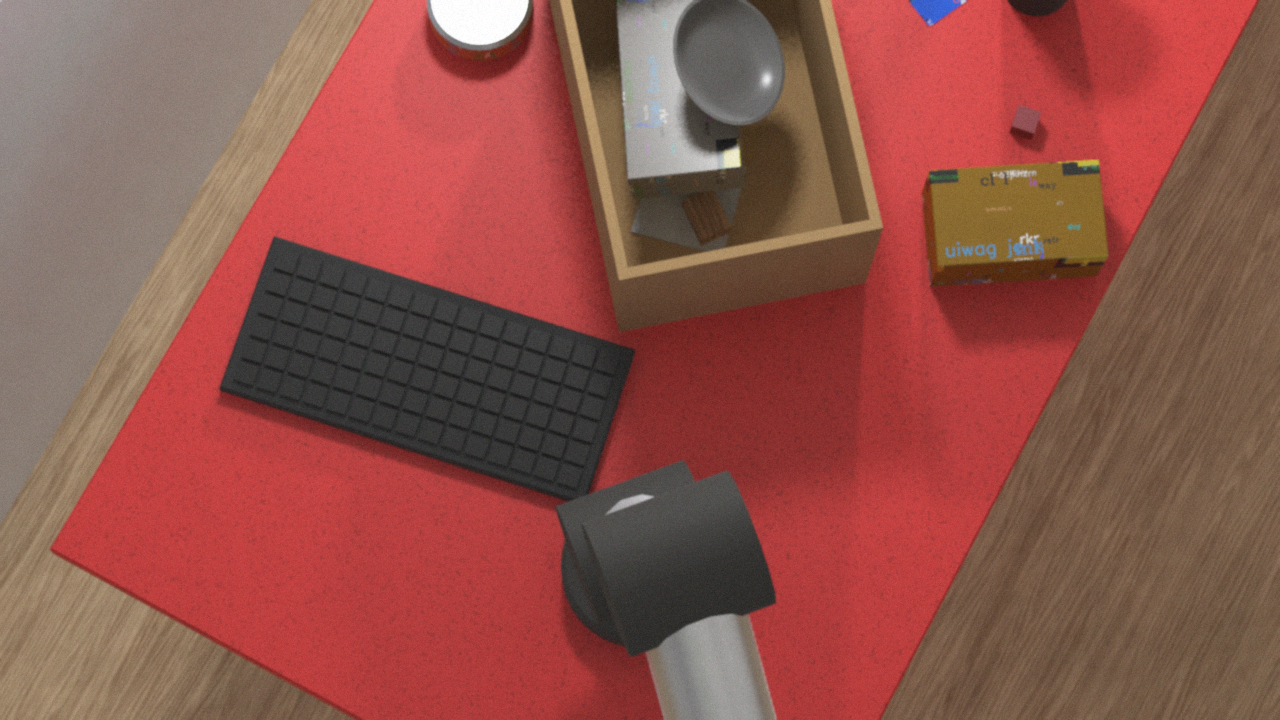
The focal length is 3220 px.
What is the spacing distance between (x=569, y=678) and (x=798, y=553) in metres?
0.203

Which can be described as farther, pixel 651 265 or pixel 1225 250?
pixel 1225 250

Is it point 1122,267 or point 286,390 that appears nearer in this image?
point 286,390

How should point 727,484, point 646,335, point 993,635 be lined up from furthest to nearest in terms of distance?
point 993,635 → point 646,335 → point 727,484

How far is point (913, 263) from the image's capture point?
100.88 inches

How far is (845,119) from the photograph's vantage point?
2419mm

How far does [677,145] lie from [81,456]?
0.935 metres

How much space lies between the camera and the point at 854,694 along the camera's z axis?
2.487 metres

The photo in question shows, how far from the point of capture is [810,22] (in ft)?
8.246

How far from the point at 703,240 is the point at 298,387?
339 millimetres

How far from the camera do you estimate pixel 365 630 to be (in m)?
2.496

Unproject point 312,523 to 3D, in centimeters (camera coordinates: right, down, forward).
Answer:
(-25.5, 12.8, 251.4)

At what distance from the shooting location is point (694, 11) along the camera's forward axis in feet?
8.124

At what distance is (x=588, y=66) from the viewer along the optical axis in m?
2.593

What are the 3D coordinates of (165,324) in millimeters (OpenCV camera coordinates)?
(-472, -35, 3205)

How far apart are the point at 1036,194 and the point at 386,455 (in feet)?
1.793

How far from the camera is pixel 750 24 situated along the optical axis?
2.506 metres
